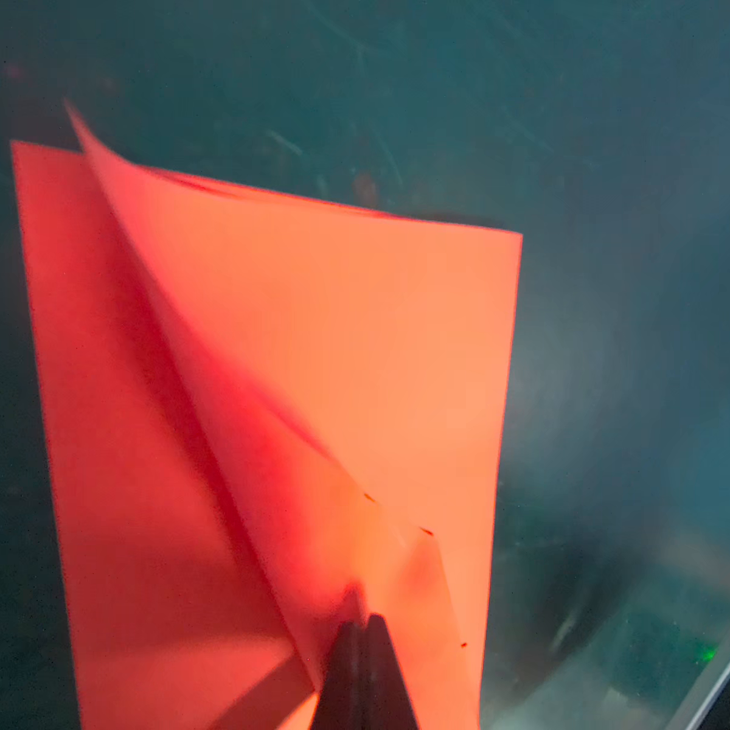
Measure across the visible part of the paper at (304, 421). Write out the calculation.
Actual size ~ 9.6 cm
Edge pixels: (44, 421), (501, 421)
Apparent size = 501 - 44 = 457 px
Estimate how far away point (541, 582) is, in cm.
13.2
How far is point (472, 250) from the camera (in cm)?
9.4
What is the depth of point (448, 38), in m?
0.083
